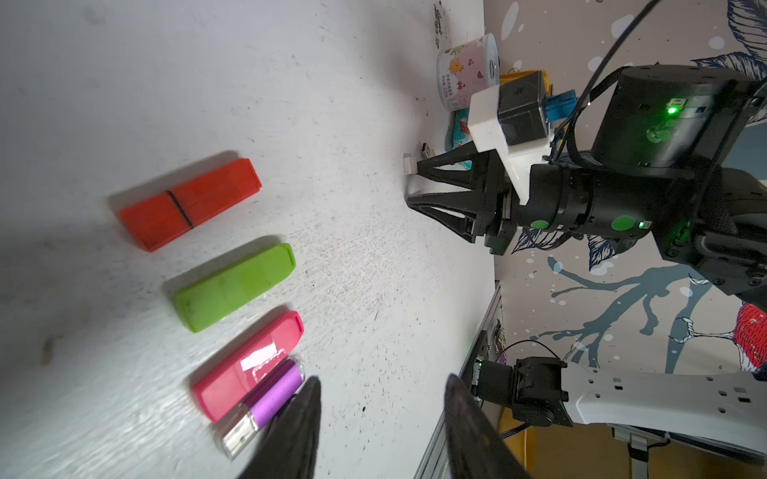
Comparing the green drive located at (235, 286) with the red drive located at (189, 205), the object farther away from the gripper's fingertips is the red drive.
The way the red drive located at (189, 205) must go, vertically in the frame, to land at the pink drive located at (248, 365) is down.
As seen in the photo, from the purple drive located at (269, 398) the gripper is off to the right.
